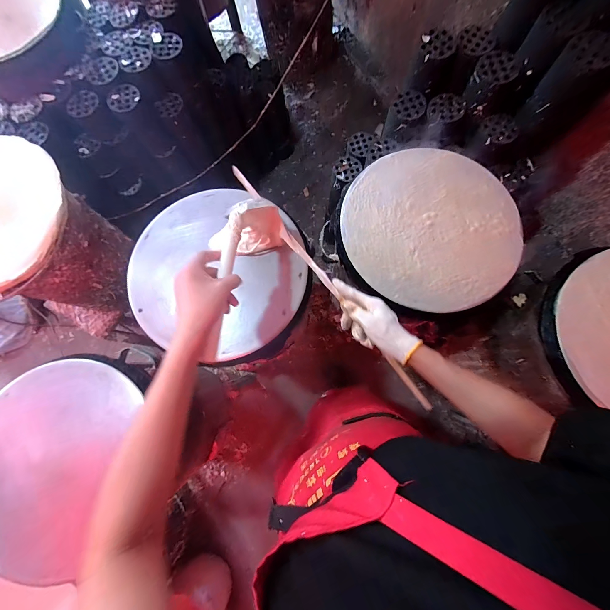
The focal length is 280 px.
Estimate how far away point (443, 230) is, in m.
0.567
